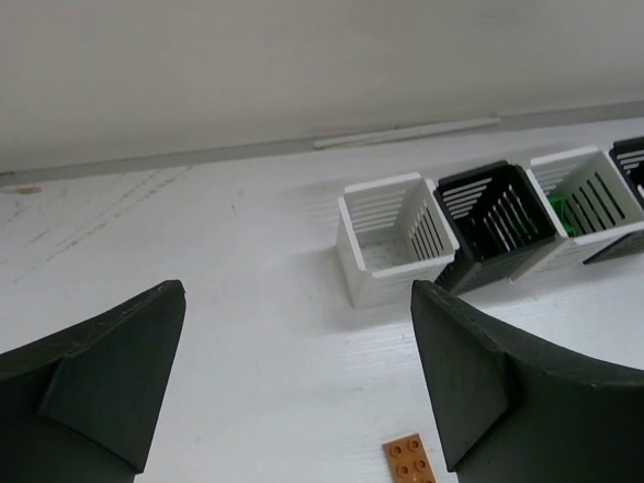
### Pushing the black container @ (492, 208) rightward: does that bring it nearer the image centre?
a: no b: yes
a

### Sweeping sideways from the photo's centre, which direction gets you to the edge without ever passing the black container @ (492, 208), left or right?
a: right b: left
b

